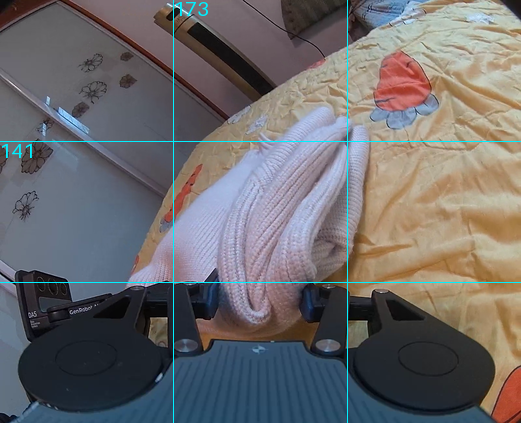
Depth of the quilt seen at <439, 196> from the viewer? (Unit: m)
0.161
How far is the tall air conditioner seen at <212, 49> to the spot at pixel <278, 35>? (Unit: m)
0.516
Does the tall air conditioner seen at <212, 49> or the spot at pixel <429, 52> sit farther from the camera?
tall air conditioner seen at <212, 49>
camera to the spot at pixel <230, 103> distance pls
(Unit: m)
1.554
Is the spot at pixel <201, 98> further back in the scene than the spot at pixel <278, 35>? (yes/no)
yes
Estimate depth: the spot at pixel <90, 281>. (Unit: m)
0.842
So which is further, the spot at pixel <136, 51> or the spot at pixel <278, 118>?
spot at pixel <136, 51>
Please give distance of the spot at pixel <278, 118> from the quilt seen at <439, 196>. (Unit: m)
0.398
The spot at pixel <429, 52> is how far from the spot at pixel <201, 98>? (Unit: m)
1.543
